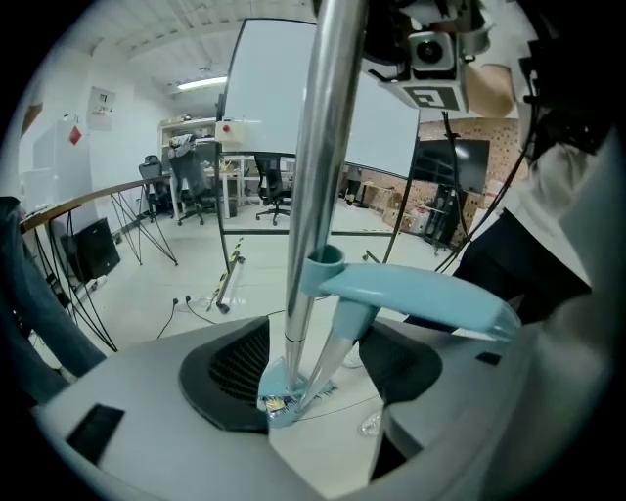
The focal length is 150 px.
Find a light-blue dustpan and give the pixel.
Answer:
(274, 391)

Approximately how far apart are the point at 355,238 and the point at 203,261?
5.861 feet

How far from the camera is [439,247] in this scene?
7.058 ft

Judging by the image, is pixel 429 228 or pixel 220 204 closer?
pixel 220 204

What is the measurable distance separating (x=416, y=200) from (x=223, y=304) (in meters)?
4.09

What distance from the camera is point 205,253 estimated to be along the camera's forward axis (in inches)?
47.70

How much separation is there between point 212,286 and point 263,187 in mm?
1528

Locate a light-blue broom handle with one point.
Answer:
(421, 299)

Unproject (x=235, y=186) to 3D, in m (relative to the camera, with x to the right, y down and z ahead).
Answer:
(-1.670, -1.287, 2.748)

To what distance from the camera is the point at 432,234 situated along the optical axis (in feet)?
7.48

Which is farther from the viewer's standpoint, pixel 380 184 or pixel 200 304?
pixel 380 184

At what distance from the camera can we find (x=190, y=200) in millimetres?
1639

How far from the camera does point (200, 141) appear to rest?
6.606ft

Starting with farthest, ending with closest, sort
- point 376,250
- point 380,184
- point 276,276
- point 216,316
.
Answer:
point 380,184
point 376,250
point 276,276
point 216,316

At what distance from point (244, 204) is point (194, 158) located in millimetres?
1591

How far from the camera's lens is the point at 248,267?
44.76 inches

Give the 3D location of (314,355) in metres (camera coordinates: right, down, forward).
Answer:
(-0.002, 0.506, 0.598)

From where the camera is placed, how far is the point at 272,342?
2.058ft

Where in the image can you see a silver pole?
(319, 166)

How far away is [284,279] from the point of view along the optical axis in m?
1.07
